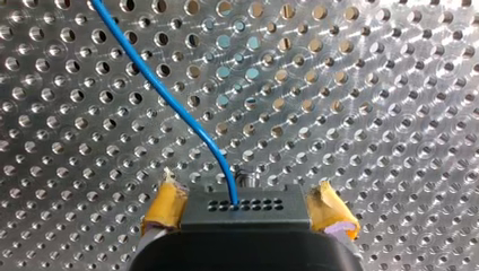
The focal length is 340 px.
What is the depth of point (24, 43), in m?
0.223
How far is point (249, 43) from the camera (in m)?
0.223
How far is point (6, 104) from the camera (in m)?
0.240
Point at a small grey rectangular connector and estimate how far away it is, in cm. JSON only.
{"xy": [268, 209], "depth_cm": 12.2}
